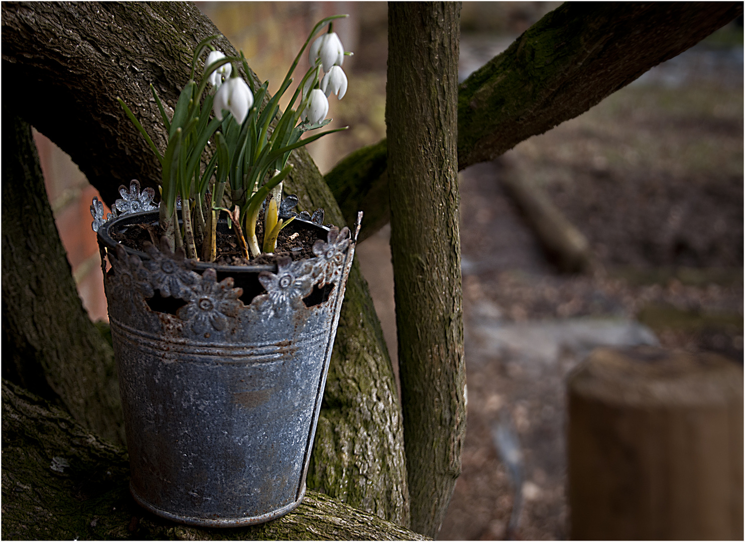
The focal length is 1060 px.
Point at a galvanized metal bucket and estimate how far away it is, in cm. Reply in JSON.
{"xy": [223, 373], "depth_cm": 52.1}
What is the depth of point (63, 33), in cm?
58.5
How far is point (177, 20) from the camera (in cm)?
61.8
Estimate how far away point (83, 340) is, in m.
0.760
